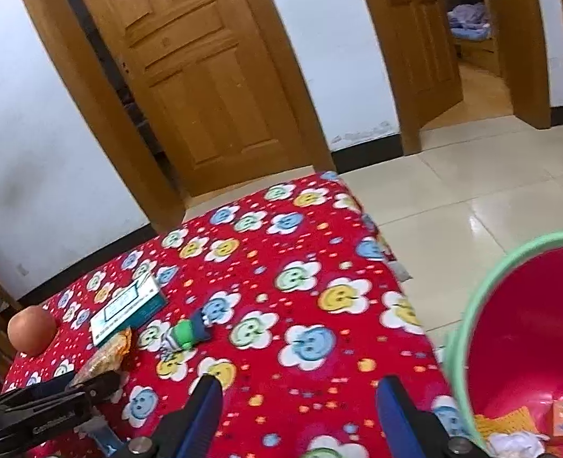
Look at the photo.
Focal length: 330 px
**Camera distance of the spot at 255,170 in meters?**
Around 1.83 m

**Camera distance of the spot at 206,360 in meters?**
Around 0.23 m

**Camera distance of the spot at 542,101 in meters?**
Around 1.33 m

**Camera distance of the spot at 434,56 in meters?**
Around 1.68 m

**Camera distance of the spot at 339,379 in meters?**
Around 0.18 m

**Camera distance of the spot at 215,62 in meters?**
Around 1.49 m

